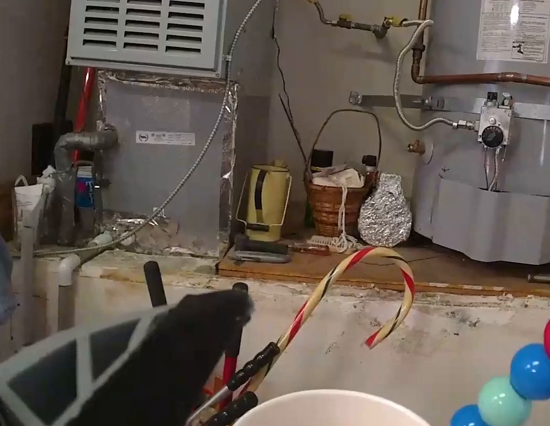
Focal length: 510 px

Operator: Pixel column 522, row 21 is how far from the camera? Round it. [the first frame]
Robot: 1.1 meters
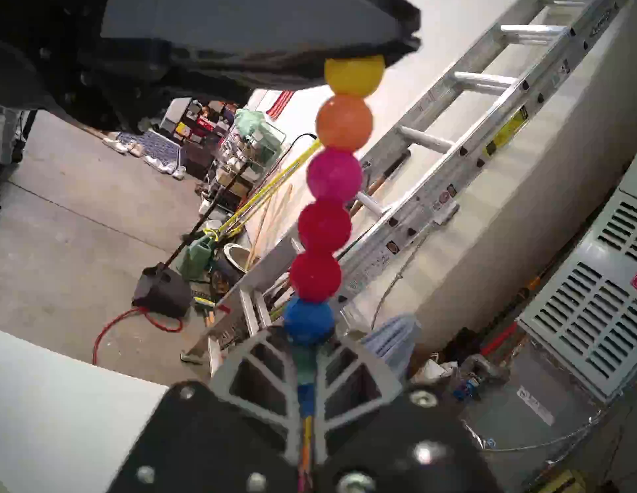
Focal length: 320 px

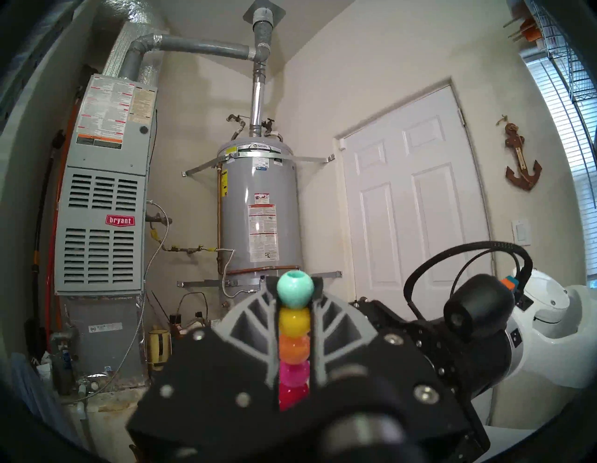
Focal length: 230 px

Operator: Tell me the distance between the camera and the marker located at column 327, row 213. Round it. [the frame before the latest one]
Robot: 0.1 meters
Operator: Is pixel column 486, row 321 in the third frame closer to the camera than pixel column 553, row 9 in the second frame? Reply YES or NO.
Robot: YES
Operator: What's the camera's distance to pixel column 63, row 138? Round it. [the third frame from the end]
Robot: 1.3 meters
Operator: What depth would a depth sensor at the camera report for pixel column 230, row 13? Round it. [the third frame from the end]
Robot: 1.1 meters
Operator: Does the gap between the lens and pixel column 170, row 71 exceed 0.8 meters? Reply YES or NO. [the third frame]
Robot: YES
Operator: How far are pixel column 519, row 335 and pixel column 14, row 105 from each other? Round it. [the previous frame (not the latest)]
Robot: 1.6 meters
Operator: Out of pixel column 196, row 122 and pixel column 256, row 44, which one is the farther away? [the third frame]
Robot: pixel column 196, row 122
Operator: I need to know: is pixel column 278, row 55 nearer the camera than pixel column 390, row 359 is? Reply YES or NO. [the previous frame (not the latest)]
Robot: YES
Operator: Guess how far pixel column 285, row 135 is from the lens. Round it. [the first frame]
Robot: 1.9 meters
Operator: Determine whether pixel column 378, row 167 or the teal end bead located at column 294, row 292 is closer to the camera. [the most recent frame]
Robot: the teal end bead located at column 294, row 292
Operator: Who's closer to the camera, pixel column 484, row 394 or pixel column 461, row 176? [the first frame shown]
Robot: pixel column 484, row 394
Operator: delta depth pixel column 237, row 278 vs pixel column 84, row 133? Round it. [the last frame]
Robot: 0.6 meters
